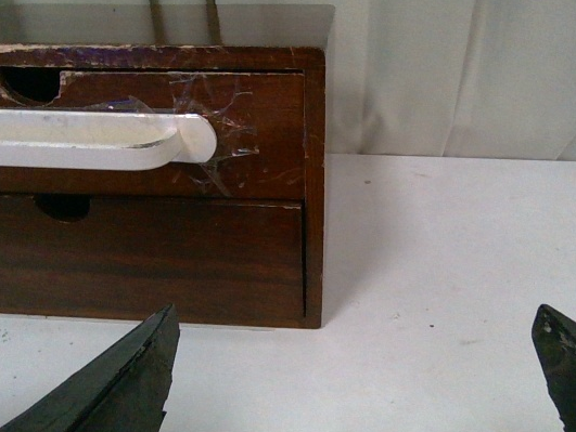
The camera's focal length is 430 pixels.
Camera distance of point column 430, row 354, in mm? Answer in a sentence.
Measured from the camera, point column 430, row 354 is 330 millimeters away.

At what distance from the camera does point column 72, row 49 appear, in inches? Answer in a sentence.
The camera is separated from point column 72, row 49 by 9.9 inches.

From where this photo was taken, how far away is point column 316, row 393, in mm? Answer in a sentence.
From where the picture was taken, point column 316, row 393 is about 303 millimeters away.

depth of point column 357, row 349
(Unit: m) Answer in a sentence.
The range from the camera to point column 357, row 349 is 0.337 meters.

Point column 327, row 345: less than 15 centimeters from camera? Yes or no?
no

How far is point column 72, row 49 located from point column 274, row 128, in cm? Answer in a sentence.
Taking depth into account, point column 72, row 49 and point column 274, row 128 are 12.3 centimeters apart.

